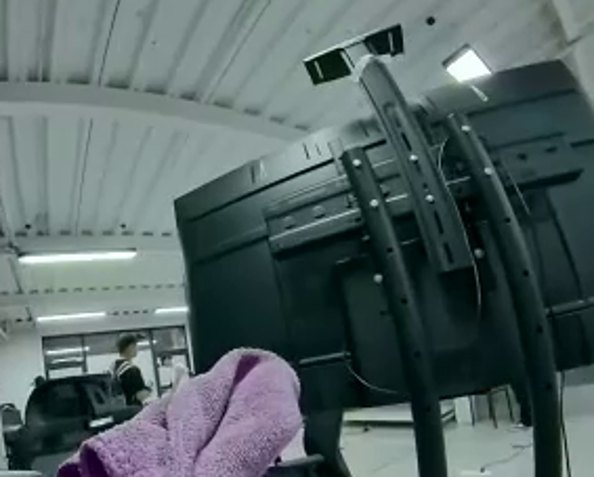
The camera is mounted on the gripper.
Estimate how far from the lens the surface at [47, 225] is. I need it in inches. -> 102.5 inches.
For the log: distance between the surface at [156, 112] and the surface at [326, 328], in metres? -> 1.792 metres.
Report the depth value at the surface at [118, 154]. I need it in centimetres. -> 227.0 centimetres.
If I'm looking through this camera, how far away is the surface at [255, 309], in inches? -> 29.9 inches.
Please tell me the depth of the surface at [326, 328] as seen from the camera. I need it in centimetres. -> 69.3 centimetres.
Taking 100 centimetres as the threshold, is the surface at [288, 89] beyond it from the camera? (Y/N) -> Y.
